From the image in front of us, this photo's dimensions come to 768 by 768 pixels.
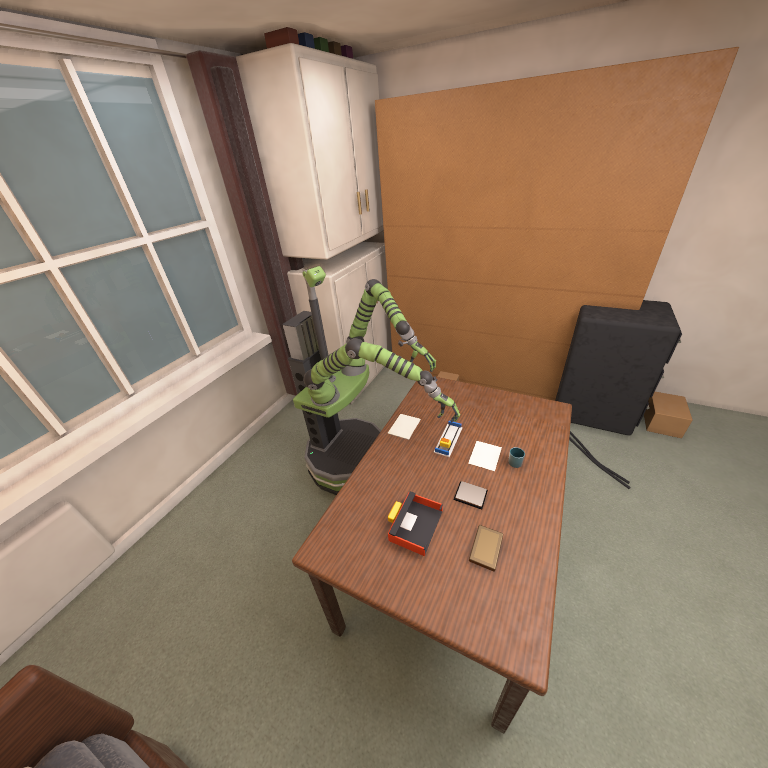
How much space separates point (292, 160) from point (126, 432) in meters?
2.028

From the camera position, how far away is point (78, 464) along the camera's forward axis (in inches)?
72.81

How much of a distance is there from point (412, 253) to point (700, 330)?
2430mm

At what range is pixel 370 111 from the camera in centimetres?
268.2

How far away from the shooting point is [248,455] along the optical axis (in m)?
2.963

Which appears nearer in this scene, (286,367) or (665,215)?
(665,215)

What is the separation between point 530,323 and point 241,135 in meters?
2.511

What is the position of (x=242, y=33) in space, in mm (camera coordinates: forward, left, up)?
(1996, 826, 2046)

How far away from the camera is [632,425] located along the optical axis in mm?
2741

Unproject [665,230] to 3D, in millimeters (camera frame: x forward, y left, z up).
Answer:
(2204, -1814, 989)

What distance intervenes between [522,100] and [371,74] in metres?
1.200

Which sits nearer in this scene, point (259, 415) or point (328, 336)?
point (328, 336)

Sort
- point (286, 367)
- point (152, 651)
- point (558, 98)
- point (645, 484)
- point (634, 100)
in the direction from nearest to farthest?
point (152, 651) → point (634, 100) → point (558, 98) → point (645, 484) → point (286, 367)

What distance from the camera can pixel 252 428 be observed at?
3.147 meters

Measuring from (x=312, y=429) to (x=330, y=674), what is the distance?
4.549 feet

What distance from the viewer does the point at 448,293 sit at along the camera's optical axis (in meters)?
3.098

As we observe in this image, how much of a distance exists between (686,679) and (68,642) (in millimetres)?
3160

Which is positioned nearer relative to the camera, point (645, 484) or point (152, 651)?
point (152, 651)

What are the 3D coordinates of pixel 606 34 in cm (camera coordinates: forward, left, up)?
(213.9, -139.2, 218.6)

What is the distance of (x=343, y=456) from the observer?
251.8 cm

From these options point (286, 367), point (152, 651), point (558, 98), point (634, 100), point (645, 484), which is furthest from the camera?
point (286, 367)

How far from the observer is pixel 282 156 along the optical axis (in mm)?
2312

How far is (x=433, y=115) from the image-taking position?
241.7cm
